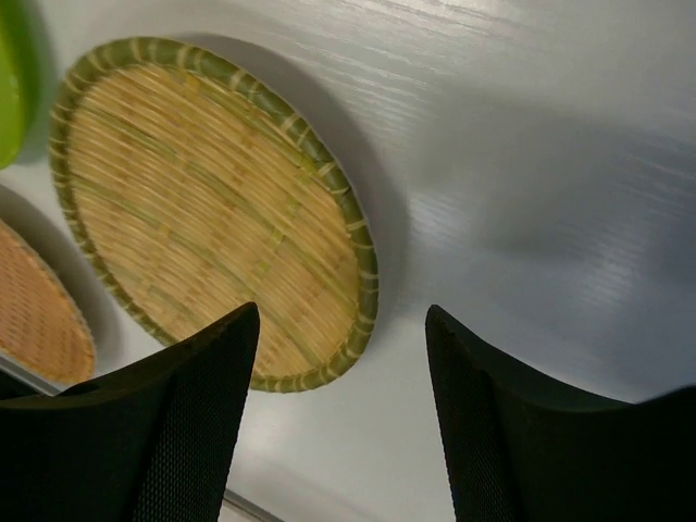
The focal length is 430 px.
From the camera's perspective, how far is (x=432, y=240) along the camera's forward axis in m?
0.170

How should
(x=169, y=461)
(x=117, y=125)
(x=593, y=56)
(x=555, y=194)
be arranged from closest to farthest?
(x=169, y=461) → (x=593, y=56) → (x=555, y=194) → (x=117, y=125)

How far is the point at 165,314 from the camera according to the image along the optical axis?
24.6cm

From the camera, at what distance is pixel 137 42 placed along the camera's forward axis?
154mm

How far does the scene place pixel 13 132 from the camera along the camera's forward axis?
0.731 ft

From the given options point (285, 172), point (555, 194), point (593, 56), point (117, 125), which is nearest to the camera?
point (593, 56)

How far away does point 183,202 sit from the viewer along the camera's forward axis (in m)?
0.202

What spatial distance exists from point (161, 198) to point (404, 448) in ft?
0.624

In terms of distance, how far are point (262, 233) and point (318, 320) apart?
48mm

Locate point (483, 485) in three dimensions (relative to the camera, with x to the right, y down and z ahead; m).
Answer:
(0.023, 0.042, 0.078)

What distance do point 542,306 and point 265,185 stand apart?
0.393ft

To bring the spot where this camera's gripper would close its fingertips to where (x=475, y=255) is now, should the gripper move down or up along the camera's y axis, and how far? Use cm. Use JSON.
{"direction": "up", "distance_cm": 2.0}

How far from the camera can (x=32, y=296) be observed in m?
0.323

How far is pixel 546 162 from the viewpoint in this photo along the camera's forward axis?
139 millimetres

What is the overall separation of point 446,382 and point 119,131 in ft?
0.575

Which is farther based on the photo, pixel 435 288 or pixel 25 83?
pixel 25 83

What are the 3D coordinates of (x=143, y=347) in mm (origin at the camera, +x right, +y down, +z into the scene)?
(-157, 65, 310)

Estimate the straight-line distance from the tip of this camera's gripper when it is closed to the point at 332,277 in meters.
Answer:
0.035

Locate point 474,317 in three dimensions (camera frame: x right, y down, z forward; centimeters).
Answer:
(5.0, 2.5, 18.1)

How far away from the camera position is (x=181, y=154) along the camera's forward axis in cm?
18.5

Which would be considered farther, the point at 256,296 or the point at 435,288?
the point at 256,296

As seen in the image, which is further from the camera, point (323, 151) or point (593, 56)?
point (323, 151)

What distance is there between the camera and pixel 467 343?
0.341 ft

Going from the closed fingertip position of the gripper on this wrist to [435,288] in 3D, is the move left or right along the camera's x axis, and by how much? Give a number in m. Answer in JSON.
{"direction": "right", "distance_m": 0.039}

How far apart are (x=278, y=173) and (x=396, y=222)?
0.050 m

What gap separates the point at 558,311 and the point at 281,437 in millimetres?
214

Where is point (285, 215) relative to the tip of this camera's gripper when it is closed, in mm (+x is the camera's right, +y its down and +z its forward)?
(-24, -37, 29)
